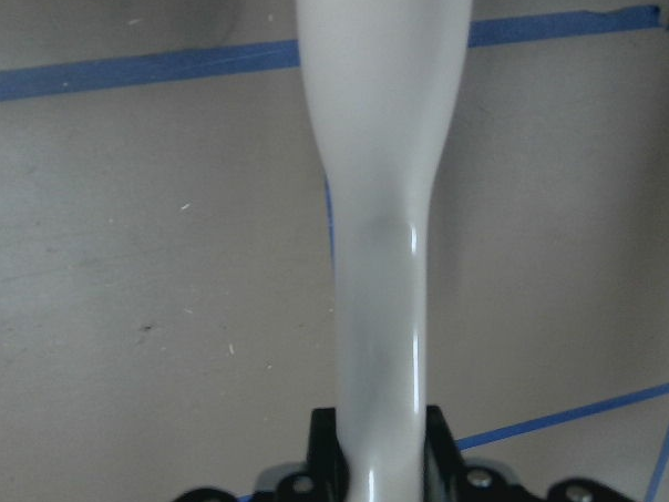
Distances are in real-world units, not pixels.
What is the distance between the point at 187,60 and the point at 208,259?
0.272 feet

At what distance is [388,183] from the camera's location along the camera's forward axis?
0.400ft

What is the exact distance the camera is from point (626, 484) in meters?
0.395

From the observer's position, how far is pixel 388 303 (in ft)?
0.416

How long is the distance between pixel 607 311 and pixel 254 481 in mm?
229

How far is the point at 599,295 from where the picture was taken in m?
0.296

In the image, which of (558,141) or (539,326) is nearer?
(558,141)

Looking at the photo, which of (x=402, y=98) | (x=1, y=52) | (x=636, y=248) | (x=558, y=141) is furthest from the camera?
(x=636, y=248)

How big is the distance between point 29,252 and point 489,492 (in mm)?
190

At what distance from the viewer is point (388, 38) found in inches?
4.41

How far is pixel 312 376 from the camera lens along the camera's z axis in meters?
0.271

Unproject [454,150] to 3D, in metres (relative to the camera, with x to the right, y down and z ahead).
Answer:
(0.054, -0.046, 0.232)

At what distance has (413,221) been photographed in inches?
4.97

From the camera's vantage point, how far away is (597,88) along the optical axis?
0.236m

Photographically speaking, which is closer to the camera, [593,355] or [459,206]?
[459,206]

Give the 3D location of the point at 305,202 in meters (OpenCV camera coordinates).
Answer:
(-0.013, -0.021, 0.226)

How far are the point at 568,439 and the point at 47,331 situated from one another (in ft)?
1.071

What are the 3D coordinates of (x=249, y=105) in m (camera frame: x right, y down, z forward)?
(-0.033, -0.057, 0.202)

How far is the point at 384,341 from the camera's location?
128mm

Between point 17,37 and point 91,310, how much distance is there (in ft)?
0.363

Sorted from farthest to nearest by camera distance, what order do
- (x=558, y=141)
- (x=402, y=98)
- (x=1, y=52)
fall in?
1. (x=558, y=141)
2. (x=1, y=52)
3. (x=402, y=98)

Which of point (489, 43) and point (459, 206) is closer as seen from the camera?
point (489, 43)

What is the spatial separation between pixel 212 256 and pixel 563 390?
23.9 centimetres
